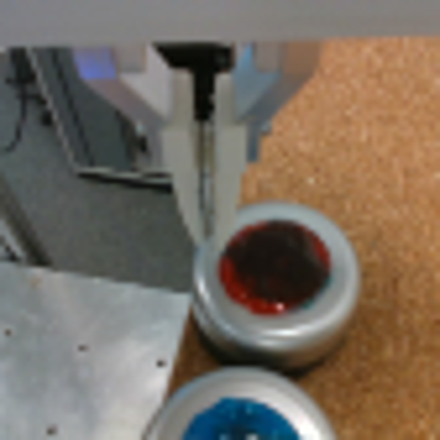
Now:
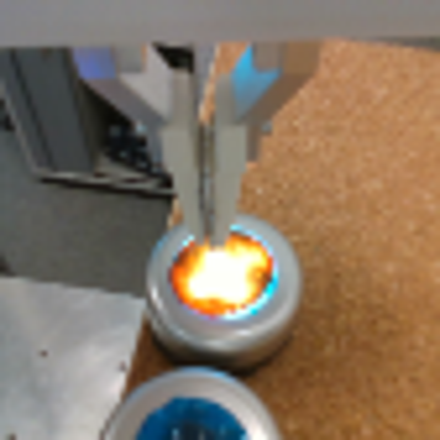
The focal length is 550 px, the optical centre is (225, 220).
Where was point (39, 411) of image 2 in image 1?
[78, 404]
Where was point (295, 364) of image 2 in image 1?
[351, 366]
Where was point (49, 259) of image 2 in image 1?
[88, 254]
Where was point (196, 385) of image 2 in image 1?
[246, 385]
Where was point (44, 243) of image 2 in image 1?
[83, 239]
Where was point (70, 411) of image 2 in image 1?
[108, 406]
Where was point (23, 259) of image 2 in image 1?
[63, 254]
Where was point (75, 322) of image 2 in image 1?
[114, 316]
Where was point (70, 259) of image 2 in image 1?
[109, 255]
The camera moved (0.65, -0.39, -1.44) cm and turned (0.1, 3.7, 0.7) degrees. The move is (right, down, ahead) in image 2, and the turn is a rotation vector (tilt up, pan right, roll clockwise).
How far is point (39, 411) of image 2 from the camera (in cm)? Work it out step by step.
In image 1: (78, 404)
Lens distortion: small
Corrected for the turn = (78, 404) rotated by (-0.1, -3.7, -0.7) degrees = (41, 411)
Shift in x = 41 − 39 = 2 px, too small to triangulate
Depth ≈ 66.0 cm
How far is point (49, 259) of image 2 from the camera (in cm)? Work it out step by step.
In image 1: (88, 254)
Lens distortion: small
Corrected for the turn = (88, 254) rotated by (-0.1, -3.7, -0.7) degrees = (50, 258)
Shift in x = 50 − 49 = 1 px, too small to triangulate
Depth ≈ 178.9 cm
